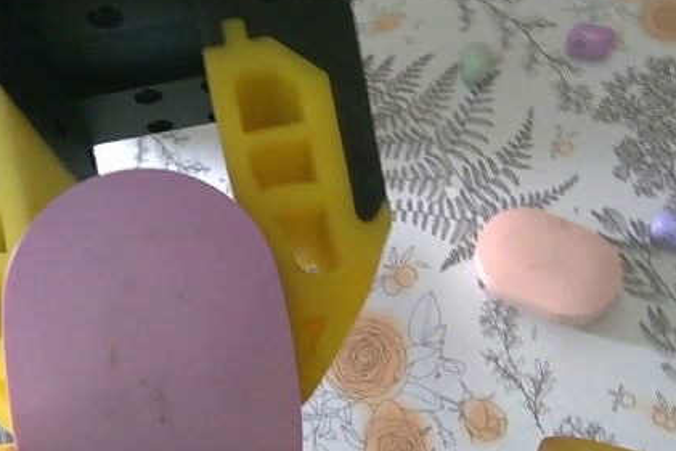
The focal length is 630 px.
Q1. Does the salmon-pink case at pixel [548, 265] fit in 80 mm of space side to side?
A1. Yes.

